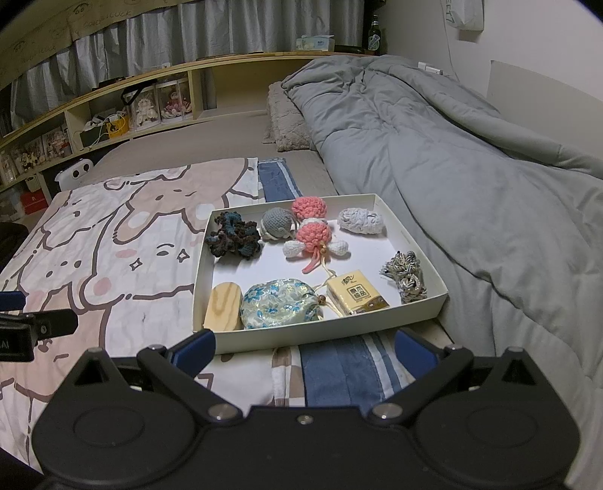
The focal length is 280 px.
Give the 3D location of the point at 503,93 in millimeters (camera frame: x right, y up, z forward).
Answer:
(634, 546, 620)

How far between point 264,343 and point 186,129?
1.123 m

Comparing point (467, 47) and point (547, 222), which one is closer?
point (547, 222)

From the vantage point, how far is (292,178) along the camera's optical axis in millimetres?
678

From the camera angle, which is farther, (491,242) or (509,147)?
(509,147)

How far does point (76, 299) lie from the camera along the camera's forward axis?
0.363 metres

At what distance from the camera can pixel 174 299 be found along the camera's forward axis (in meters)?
0.381

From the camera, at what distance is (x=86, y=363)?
0.064 metres

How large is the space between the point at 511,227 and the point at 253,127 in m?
1.025

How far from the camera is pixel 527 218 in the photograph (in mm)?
305

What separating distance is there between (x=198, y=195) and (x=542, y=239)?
673mm

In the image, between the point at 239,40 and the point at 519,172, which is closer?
the point at 519,172

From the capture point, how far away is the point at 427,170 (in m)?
0.448

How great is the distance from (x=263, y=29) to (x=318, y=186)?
3.703 ft

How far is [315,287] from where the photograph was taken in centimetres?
39.8

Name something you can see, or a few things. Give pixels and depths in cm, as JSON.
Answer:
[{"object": "blue floral pouch", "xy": [279, 304], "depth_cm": 34.0}, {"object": "white shallow box", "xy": [421, 305], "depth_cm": 32.2}, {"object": "dark crochet scrunchie", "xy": [233, 240], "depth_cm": 41.6}, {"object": "grey crochet ball", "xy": [276, 222], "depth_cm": 45.5}, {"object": "yellow packet", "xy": [356, 296], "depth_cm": 35.1}, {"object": "pillow", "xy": [286, 120], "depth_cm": 87.6}]

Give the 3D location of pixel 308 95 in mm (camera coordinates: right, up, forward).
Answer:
(0, 536, 794)

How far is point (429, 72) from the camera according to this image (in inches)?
29.09
